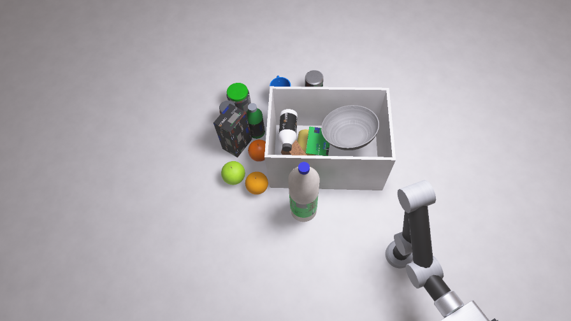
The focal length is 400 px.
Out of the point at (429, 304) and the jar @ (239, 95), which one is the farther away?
the jar @ (239, 95)
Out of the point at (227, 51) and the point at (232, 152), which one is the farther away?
the point at (227, 51)
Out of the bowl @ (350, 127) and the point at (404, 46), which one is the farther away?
the point at (404, 46)
